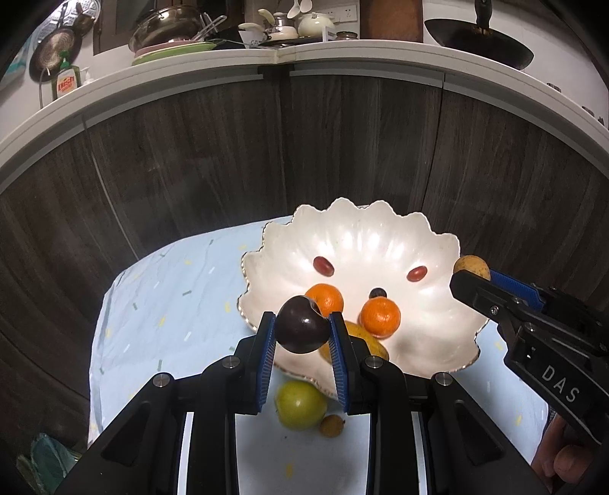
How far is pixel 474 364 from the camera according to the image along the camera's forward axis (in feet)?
0.666

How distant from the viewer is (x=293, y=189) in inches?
25.81

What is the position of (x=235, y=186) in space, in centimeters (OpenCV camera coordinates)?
(-16.0, -17.3, 53.2)

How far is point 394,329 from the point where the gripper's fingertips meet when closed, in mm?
146

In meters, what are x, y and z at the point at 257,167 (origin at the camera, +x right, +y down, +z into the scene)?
(-0.112, -0.230, 0.557)

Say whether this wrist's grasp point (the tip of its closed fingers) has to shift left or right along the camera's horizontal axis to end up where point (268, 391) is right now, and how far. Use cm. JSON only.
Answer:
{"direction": "left", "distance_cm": 3.4}

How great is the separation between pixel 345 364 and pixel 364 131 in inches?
18.21

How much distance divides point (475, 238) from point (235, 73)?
0.608m

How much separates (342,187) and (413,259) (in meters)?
0.287

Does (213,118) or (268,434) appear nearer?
(268,434)

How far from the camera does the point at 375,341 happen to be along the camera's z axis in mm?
212

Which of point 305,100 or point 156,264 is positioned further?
point 305,100

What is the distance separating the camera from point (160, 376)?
0.065 meters

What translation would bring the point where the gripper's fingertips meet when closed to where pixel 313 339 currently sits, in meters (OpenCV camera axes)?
(0.006, 0.004, -0.024)

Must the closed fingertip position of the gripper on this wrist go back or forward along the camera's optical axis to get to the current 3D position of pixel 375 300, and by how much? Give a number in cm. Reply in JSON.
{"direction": "forward", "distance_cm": 11.1}

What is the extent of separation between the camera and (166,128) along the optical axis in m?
0.332

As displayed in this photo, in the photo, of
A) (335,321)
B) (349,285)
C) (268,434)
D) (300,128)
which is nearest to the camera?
(335,321)

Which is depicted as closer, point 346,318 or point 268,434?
point 268,434

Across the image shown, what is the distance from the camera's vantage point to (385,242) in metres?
0.339

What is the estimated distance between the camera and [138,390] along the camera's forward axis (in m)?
0.192

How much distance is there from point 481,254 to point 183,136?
0.643m

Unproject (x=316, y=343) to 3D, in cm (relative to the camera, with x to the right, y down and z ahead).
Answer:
(0.7, 4.1, 10.8)

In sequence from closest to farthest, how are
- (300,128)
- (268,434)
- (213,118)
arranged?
(268,434) → (213,118) → (300,128)

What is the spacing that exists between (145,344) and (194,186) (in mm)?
335

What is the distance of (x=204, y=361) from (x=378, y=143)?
47.3cm

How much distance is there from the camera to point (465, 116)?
265 mm

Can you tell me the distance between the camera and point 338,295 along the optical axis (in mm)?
248
